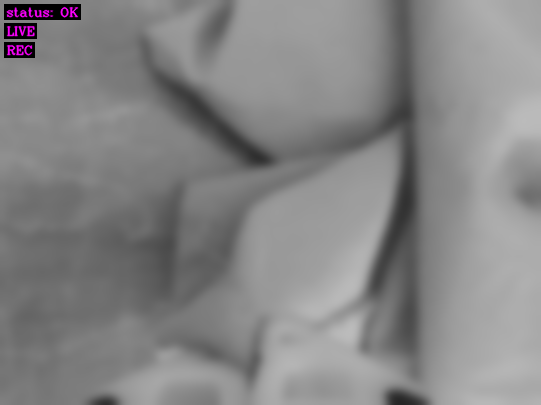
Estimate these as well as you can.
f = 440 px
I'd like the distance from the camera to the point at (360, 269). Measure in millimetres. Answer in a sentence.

The depth of the point at (360, 269) is 154 millimetres.

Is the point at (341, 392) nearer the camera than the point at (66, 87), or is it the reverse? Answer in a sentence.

Of the point at (341, 392) and the point at (66, 87), the shallower in depth is the point at (341, 392).

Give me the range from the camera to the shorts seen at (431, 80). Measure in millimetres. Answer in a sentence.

In this image, the depth of the shorts seen at (431, 80) is roughly 166 millimetres.

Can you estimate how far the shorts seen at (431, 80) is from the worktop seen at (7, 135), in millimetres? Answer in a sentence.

A string stretched from the worktop seen at (7, 135) to the shorts seen at (431, 80) would measure 163 millimetres.

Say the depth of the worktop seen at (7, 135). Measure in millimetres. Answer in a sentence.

Measured from the camera, the worktop seen at (7, 135) is 162 millimetres away.

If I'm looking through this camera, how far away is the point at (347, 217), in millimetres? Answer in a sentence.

From the viewpoint of this photo, the point at (347, 217) is 152 millimetres away.

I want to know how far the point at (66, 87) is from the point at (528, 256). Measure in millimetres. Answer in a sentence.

The direct distance between the point at (66, 87) and the point at (528, 256) works out to 185 millimetres.

